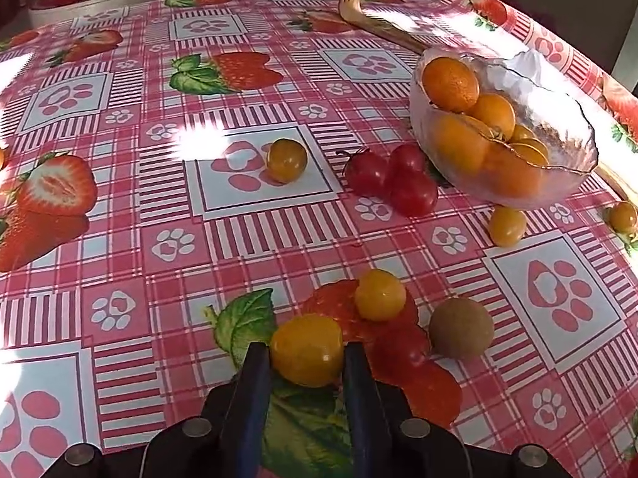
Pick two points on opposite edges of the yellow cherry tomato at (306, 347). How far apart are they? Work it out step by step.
Real span ≈ 2.4 cm
Edges: (306, 313), (306, 386)
Span in the image = 386 - 313 = 73 px
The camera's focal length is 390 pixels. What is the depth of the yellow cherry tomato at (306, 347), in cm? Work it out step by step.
Distance = focal length × real span / span in the image = 390 × 2.4 / 73 = 12.8 cm
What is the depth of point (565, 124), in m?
0.211
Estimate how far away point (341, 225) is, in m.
0.181
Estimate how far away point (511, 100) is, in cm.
24.1
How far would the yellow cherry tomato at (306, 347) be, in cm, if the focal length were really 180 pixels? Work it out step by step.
Distance = focal length × real span / span in the image = 180 × 2.4 / 73 = 5.9 cm
